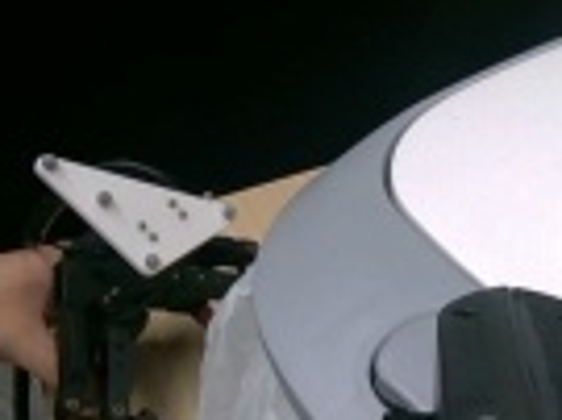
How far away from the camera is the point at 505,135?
0.191 metres

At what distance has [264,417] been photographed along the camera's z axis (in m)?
0.164

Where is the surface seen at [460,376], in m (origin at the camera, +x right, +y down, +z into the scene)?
(0.018, 0.016, 0.087)

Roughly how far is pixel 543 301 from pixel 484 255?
0.153ft

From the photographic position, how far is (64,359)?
45.2 cm

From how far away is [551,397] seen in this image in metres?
0.081

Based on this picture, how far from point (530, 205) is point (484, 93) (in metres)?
0.050

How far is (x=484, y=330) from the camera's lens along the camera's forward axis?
0.099m

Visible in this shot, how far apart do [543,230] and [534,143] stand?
0.032m

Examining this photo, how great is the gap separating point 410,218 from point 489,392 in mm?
91

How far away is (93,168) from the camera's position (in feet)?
1.417

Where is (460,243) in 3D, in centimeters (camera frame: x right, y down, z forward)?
(3.3, 0.6, 16.2)

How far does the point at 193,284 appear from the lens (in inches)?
19.50

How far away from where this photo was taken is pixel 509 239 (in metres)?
0.160

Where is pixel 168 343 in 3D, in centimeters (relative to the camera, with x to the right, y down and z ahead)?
(-6.4, 8.0, 54.8)

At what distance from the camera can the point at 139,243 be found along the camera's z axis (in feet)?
1.423
